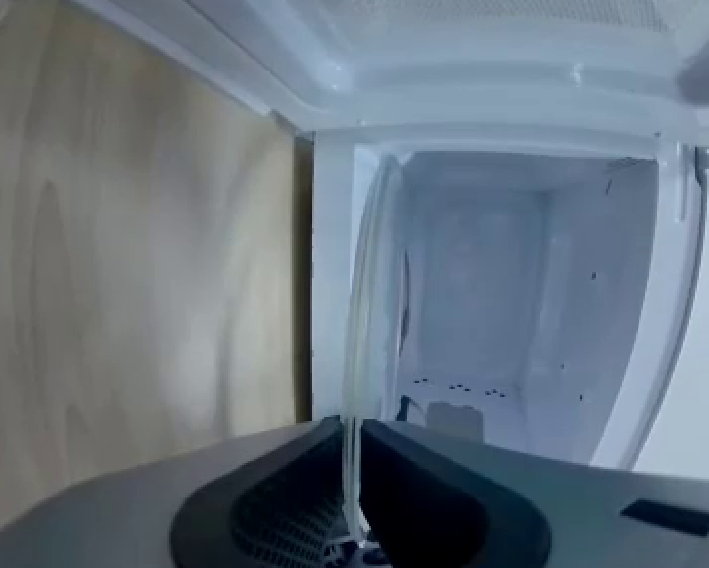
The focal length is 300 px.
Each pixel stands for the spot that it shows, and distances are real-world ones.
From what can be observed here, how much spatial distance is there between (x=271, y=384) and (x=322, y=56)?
19.7 cm

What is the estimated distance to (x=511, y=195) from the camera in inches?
13.93

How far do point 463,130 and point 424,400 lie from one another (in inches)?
13.40

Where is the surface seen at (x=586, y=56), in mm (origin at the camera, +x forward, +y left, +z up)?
(75, -84, 81)

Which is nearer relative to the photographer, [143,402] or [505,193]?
[143,402]

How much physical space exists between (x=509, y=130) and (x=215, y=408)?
0.22 meters

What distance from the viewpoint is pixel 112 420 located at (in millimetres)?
98

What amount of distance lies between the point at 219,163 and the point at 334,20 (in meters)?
0.09

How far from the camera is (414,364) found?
0.45 m

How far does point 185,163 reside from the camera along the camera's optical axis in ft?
0.39

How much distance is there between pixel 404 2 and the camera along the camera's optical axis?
76mm

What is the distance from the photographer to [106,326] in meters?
0.10

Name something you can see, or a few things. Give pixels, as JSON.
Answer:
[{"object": "glass turntable plate", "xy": [360, 326]}]

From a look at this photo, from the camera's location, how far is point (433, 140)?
157 millimetres

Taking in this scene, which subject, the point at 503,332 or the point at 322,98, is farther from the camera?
the point at 503,332

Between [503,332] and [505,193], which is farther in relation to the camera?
[503,332]

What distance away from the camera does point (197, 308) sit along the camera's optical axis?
0.452ft

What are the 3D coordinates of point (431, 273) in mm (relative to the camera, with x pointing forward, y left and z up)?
(432, -114, 16)
